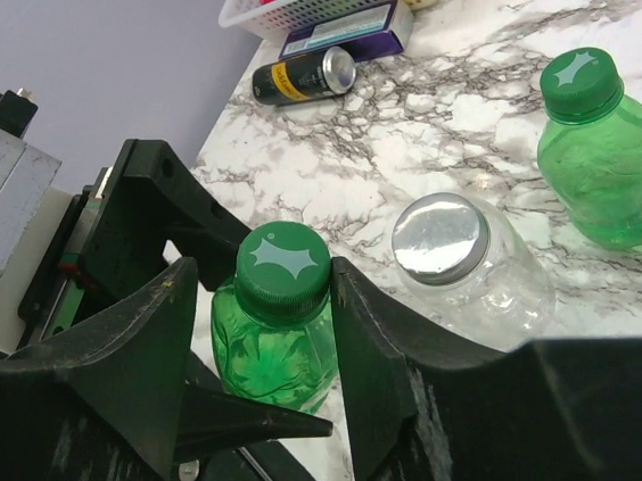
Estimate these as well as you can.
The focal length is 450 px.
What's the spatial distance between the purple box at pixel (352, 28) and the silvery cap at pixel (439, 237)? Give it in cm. Approximately 37.7cm.
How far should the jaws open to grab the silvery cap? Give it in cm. Approximately 5.2cm.
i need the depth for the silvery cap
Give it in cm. Approximately 24.7cm.
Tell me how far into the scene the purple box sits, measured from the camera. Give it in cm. Approximately 54.1cm.
